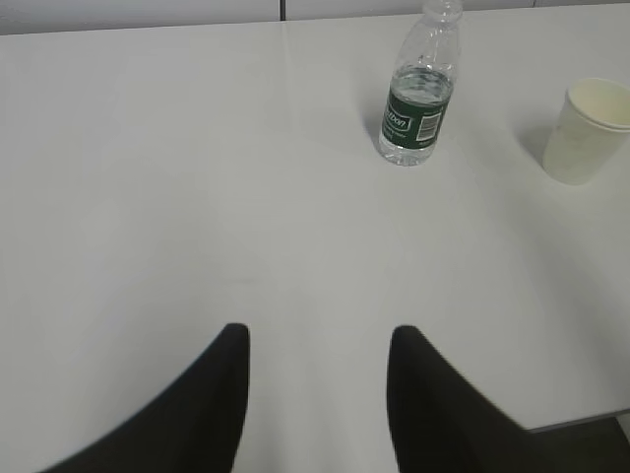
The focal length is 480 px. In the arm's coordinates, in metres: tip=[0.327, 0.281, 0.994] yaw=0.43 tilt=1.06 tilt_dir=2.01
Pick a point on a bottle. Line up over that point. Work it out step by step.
Bottle: pixel (418, 99)
Where the gripper would land: below the image
Gap right in the image: about 0.088 m
Gap up in the image: about 0.315 m
Image right, in the arm's axes = (cos(yaw), sin(yaw)) = (cos(0.43), sin(0.43)) = (0.909, 0.417)
Image up, in the arm's axes = (-sin(yaw), cos(yaw)) = (-0.417, 0.909)
Move = gap right * image right + gap up * image up = 0.088 * (0.909, 0.417) + 0.315 * (-0.417, 0.909) = (-0.051, 0.323) m
Target = tip + move = (0.327, 0.281) + (-0.051, 0.323) = (0.276, 0.604) m
Length of the move = sqrt((-0.051)^2 + 0.323^2) = 0.327 m
Lined up before moving (within 0.02 m)? 0.327 >= 0.02, so no
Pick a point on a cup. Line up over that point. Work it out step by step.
Cup: pixel (590, 131)
Where the gripper would land: below the image
Gap right in the image: about 0.240 m
Gap up in the image: about 0.290 m
Image right, in the arm's axes = (cos(yaw), sin(yaw)) = (cos(0.43), sin(0.43)) = (0.909, 0.417)
Image up, in the arm's axes = (-sin(yaw), cos(yaw)) = (-0.417, 0.909)
Move = gap right * image right + gap up * image up = 0.240 * (0.909, 0.417) + 0.290 * (-0.417, 0.909) = (0.097, 0.364) m
Target = tip + move = (0.327, 0.281) + (0.097, 0.364) = (0.424, 0.645) m
Length of the move = sqrt(0.097^2 + 0.364^2) = 0.377 m
Lined up before moving (within 0.02 m)? 0.377 >= 0.02, so no
